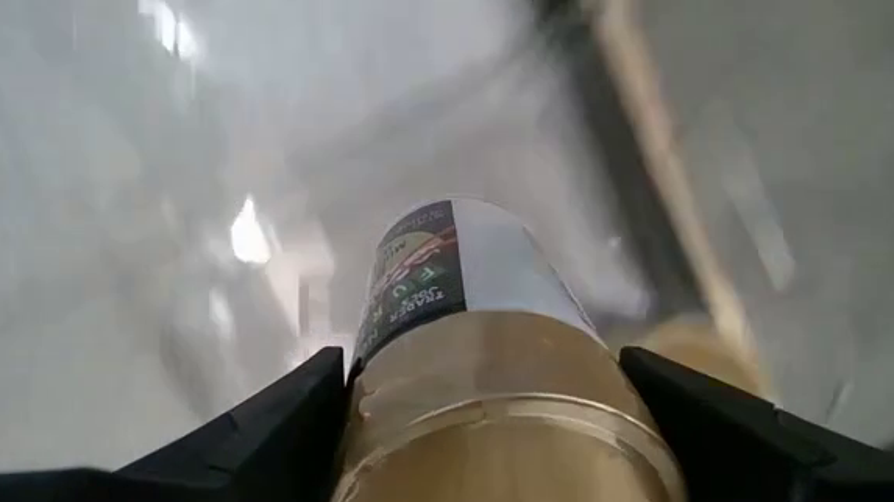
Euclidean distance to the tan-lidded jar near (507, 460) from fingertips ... 3.7 centimeters.
